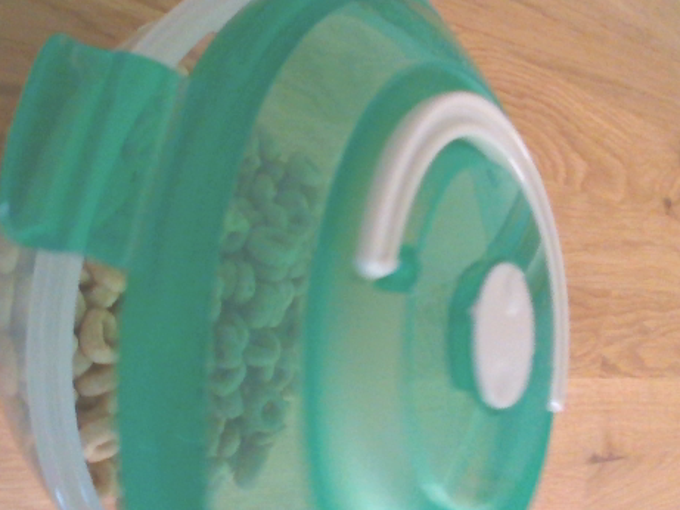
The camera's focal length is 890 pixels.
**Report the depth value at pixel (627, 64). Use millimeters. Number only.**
522

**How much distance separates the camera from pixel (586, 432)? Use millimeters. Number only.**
523

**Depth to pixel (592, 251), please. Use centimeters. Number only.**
50.7

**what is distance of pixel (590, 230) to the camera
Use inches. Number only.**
19.8

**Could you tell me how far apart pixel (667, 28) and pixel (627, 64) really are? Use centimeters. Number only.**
6.0

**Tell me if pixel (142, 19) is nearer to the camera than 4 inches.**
no

